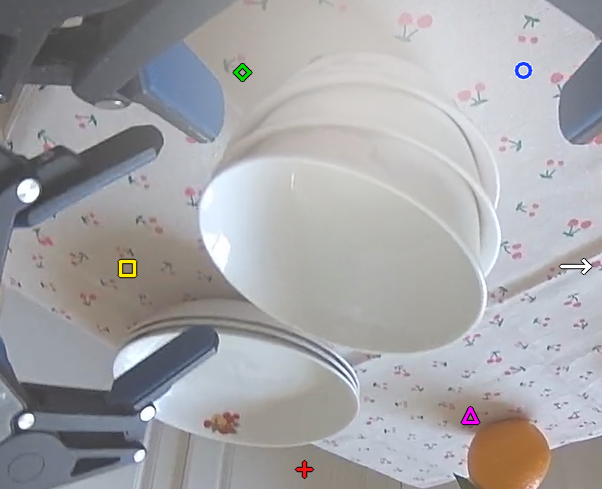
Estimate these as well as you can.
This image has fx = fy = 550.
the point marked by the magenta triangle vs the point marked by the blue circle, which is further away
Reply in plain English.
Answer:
Farther: the point marked by the magenta triangle
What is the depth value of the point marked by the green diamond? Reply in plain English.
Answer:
It's about 24 cm away.
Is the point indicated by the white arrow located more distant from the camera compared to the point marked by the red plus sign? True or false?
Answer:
false
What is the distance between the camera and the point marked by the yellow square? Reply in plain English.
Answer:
That's 36 cm.
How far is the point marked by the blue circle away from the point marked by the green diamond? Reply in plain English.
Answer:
Estimated: 13 cm.
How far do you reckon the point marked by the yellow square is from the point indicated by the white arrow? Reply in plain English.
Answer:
Close to 31 cm.
